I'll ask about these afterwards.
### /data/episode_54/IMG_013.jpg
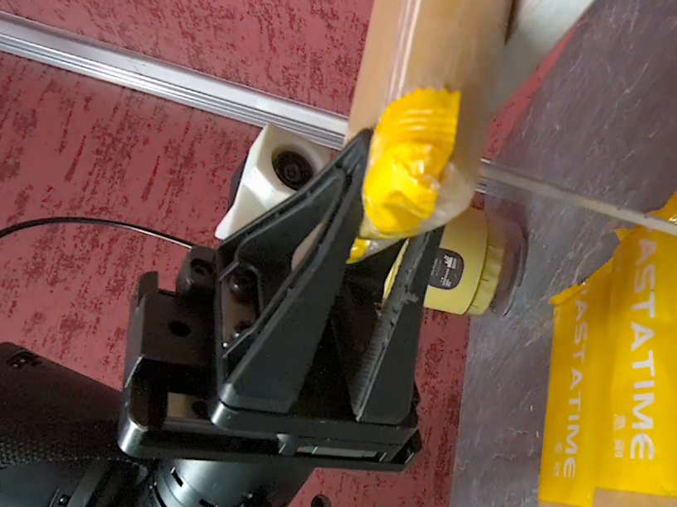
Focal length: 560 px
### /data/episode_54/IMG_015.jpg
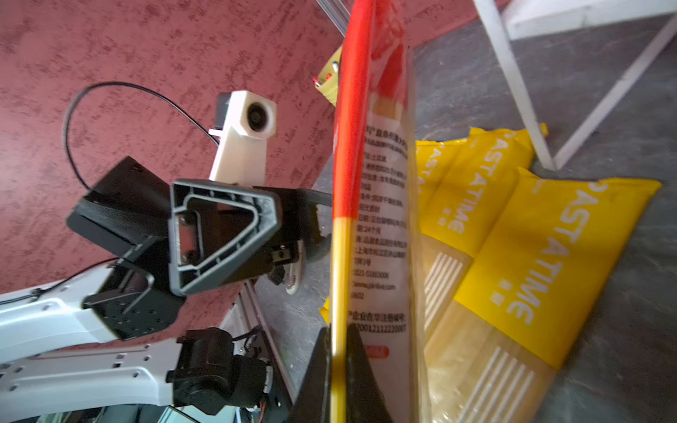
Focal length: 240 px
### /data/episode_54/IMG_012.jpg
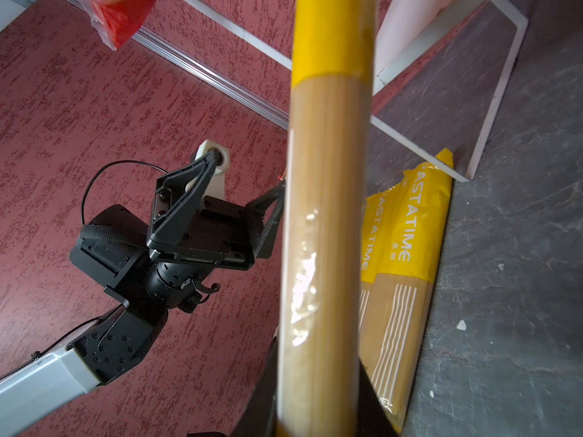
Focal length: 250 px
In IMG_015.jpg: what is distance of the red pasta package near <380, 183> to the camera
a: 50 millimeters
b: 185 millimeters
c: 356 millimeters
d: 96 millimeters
d
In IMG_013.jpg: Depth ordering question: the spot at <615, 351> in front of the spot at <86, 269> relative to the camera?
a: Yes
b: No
a
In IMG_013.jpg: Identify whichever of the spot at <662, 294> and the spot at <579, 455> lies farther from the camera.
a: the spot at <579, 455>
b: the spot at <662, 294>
a
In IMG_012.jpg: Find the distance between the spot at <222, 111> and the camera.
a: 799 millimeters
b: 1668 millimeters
a
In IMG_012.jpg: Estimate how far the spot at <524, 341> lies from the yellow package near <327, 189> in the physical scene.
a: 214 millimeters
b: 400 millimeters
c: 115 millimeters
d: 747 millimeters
a
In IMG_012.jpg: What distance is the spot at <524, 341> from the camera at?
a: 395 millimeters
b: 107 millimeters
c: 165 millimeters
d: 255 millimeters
c
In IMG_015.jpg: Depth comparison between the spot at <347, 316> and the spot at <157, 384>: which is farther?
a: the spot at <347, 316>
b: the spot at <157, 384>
b
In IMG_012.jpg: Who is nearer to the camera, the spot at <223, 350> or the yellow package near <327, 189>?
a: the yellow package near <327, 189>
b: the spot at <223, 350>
a
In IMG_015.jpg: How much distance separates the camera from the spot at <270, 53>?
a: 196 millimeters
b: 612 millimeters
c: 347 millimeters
b
